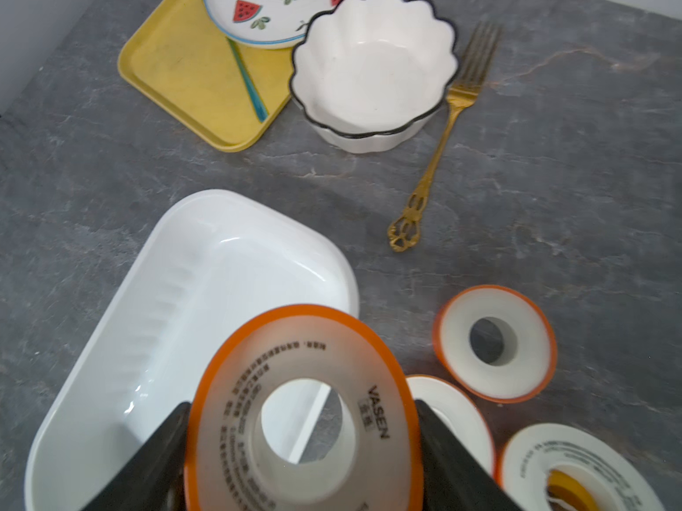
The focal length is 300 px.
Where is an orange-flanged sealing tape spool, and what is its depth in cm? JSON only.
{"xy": [302, 341], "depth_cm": 8.7}
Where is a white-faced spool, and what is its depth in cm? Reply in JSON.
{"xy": [510, 379], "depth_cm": 19.5}
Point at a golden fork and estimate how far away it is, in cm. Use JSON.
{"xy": [404, 230], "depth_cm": 25.3}
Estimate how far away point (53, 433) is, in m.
0.208
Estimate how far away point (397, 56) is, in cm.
28.2
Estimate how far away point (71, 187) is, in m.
0.339
